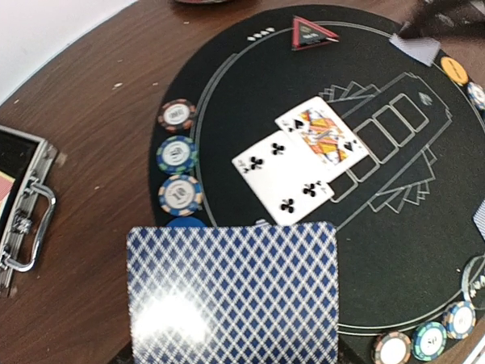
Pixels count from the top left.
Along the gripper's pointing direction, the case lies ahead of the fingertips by 18.5 centimetres.
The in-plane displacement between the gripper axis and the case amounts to 29.3 centimetres to the left and 0.4 centimetres up.
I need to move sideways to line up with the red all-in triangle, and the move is 9.4 centimetres to the right.
